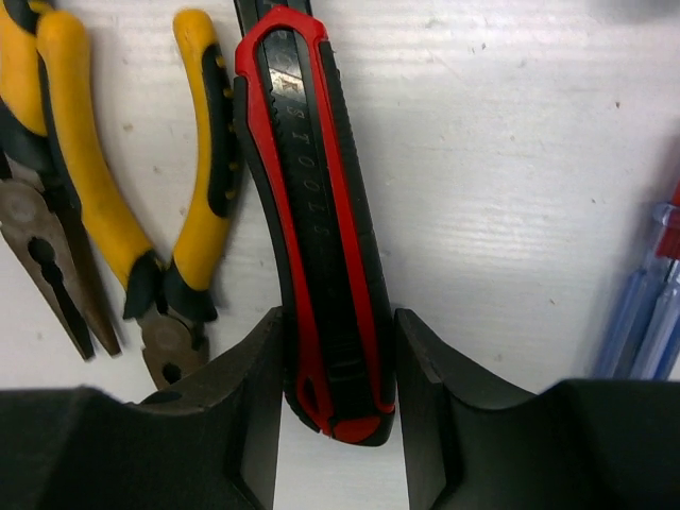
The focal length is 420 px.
Question: Can you tell me which is farther away, the spot at pixel (566,353) or the spot at pixel (320,163)?
Answer: The spot at pixel (566,353) is further away.

Question: Tell me the distance between the camera and the blue-handled screwdriver near (638,318). I need it in centimetres.
Answer: Its depth is about 13.3 cm.

Question: Which is at less depth: the spot at pixel (578,290) or the red-and-black cutters near (319,213)?
Answer: That would be the red-and-black cutters near (319,213).

Question: How far is the red-and-black cutters near (319,213) located from the blue-handled screwdriver near (638,318), in centimetres?
Answer: About 10.7 cm, straight-line.

